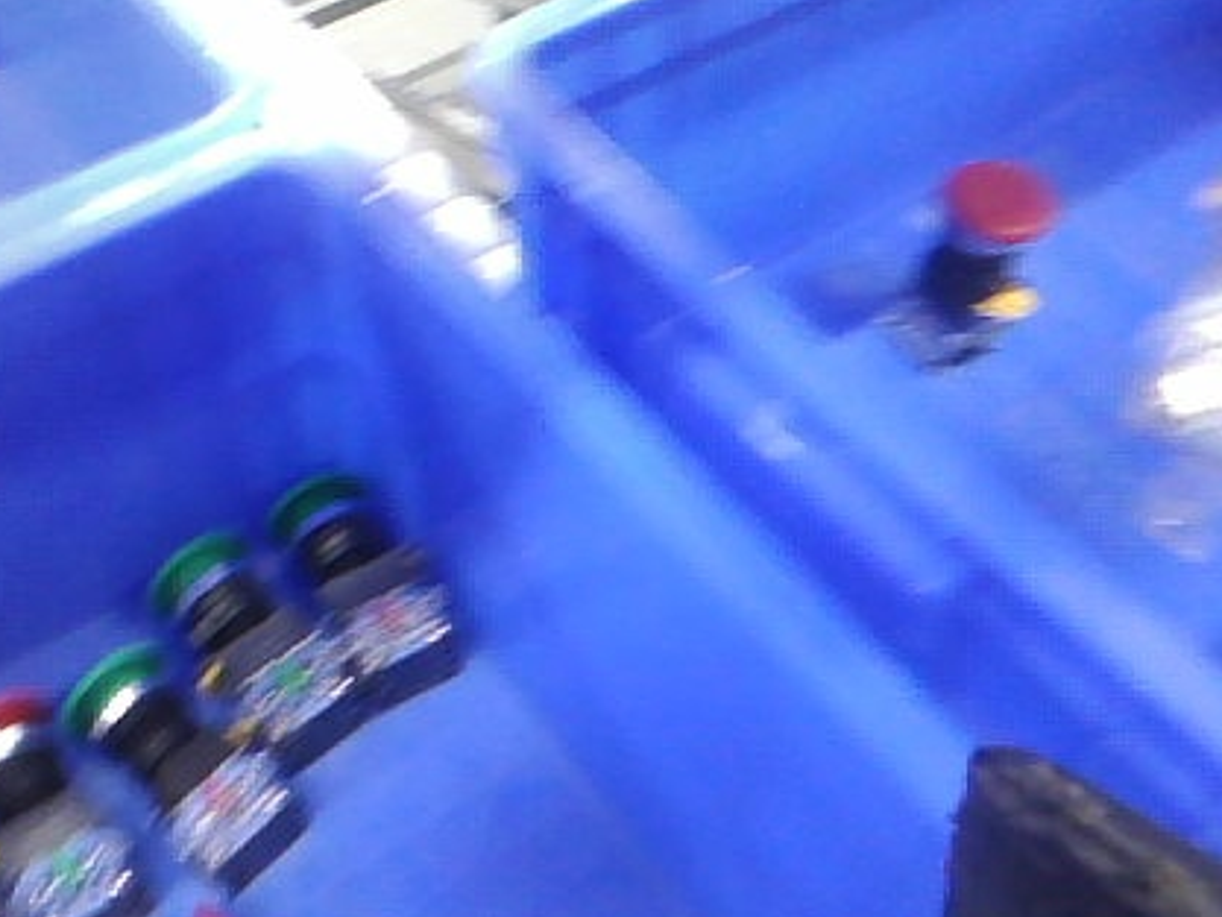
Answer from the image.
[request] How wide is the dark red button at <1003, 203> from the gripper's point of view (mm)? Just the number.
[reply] 38
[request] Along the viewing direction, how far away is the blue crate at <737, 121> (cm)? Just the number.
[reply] 50.1
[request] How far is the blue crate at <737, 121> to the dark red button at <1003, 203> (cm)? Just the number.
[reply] 9.5
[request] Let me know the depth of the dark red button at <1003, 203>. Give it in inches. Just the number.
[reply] 19.6
